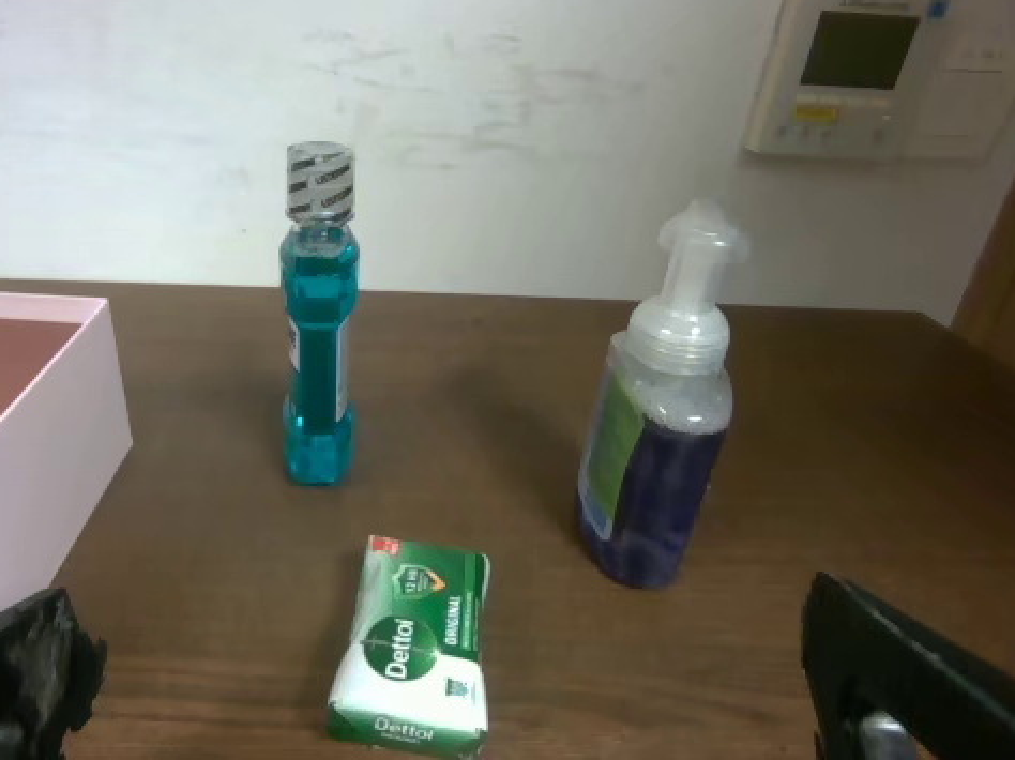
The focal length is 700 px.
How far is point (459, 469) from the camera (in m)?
0.408
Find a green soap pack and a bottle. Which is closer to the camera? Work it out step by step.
Green soap pack: pixel (407, 696), depth ≈ 24.2 cm
Bottle: pixel (664, 405), depth ≈ 29.5 cm
Comparison: 24.2 < 29.5
Closer to the camera: green soap pack
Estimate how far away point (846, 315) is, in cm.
65.6
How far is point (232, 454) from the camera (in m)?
0.406
